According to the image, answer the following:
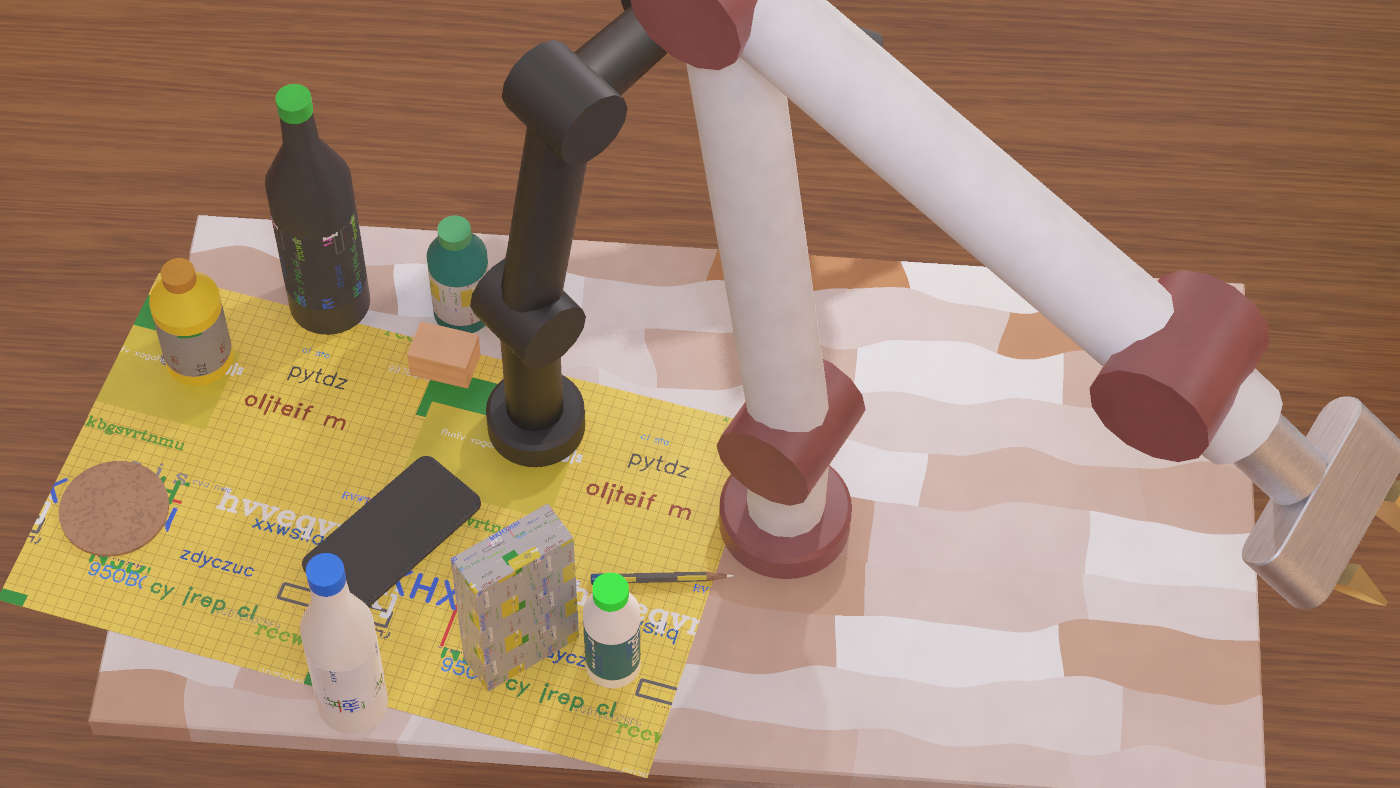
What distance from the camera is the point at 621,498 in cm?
245.7

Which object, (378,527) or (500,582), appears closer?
(500,582)

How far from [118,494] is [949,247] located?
1256mm

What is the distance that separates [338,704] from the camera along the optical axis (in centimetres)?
228.2

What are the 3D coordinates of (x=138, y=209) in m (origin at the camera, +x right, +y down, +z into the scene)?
(-0.692, -0.227, 3.375)

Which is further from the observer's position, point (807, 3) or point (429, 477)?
point (429, 477)

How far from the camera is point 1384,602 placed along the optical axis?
1.97 m

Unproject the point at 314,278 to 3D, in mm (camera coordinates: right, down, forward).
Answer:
(-349, -104, 2475)

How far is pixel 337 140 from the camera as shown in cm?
343.7

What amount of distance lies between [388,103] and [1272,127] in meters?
1.12

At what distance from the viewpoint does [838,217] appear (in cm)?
337.9

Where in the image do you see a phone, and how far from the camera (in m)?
(399, 527), 2.429 m

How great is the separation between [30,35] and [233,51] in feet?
0.87

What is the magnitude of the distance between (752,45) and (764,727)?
69.9cm

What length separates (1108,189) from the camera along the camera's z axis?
3.41 meters

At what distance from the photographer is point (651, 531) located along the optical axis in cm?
243.9

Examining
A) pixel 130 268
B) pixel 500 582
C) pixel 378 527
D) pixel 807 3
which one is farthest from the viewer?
pixel 130 268

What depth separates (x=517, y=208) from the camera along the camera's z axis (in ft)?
7.32
